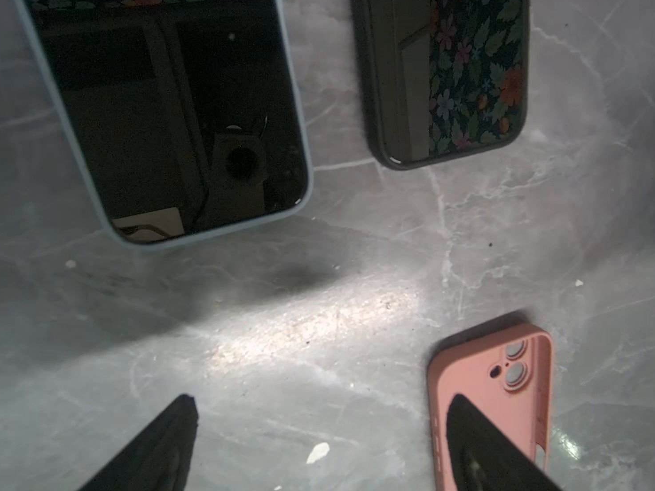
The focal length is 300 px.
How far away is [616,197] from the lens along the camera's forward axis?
0.574ft

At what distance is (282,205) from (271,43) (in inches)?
2.05

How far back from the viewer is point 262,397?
0.138 m

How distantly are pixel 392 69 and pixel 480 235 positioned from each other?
8.9cm

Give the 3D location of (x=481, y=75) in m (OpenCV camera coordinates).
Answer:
(0.064, -0.067, 0.125)

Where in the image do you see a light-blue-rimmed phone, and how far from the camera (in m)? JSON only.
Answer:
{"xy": [173, 111], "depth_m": 0.098}

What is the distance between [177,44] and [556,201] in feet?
0.624

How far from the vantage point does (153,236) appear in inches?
4.06

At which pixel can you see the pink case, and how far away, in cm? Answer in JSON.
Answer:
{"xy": [491, 369], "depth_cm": 17.3}

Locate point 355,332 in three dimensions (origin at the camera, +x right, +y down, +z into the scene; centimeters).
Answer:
(1.3, 4.0, 14.5)

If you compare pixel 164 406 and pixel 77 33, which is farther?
pixel 164 406

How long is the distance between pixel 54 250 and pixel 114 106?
5.2 cm

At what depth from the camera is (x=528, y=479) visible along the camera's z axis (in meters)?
0.063

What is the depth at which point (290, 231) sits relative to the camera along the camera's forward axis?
12.5cm

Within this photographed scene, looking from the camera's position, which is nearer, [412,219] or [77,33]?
[77,33]

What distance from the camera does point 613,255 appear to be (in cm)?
18.5

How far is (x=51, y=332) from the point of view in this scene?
0.108 meters

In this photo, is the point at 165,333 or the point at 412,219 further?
the point at 412,219

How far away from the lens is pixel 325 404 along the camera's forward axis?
0.149m

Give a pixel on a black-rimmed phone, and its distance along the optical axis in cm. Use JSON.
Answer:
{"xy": [445, 66], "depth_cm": 12.1}
